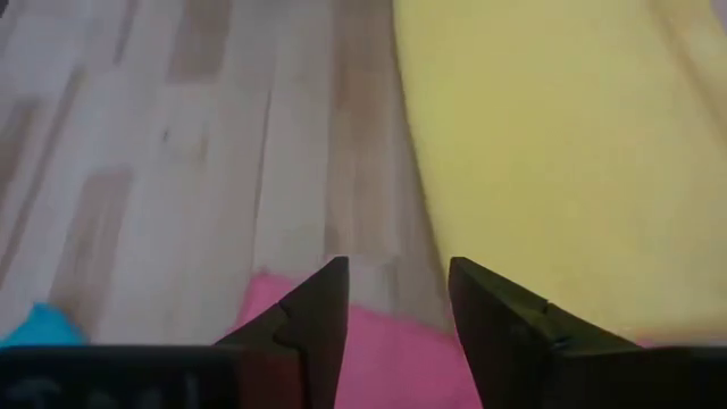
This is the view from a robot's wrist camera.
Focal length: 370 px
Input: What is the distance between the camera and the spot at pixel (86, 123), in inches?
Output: 11.1 in
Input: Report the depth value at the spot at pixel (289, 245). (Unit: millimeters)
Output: 223 mm
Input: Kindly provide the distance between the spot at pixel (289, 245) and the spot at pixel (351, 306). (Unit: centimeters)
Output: 5.3 cm
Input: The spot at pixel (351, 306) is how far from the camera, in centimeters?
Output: 20.4 cm
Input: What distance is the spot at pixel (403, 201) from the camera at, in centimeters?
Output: 22.4 cm
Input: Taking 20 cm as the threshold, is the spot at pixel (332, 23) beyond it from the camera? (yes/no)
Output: Yes
